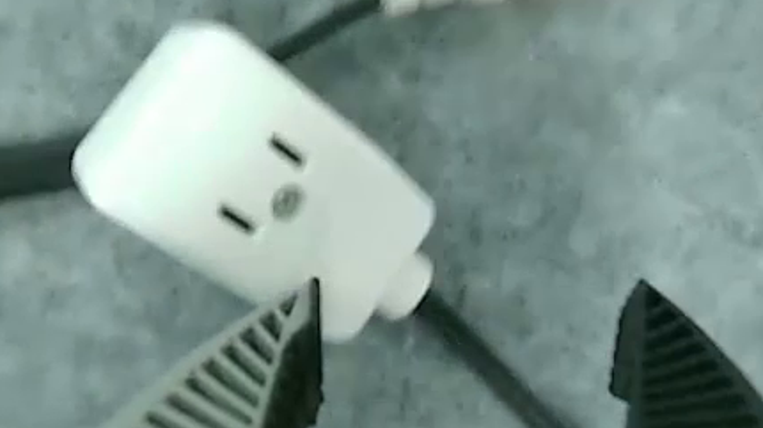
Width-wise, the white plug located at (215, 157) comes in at 3.1 centimeters.
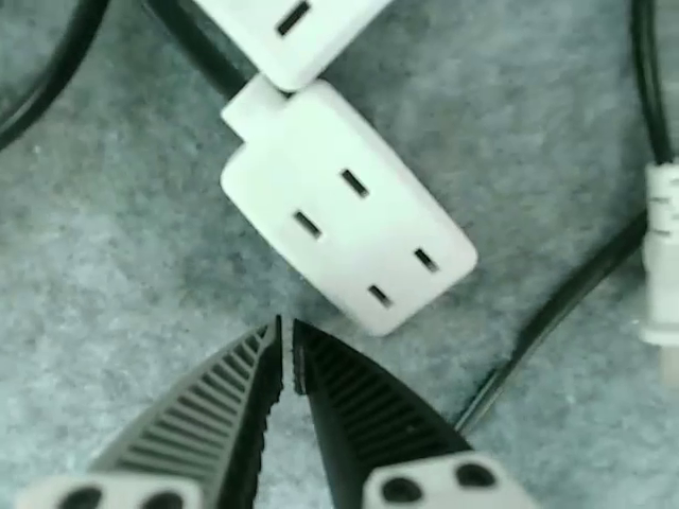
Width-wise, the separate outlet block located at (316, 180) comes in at 3.0 centimeters.
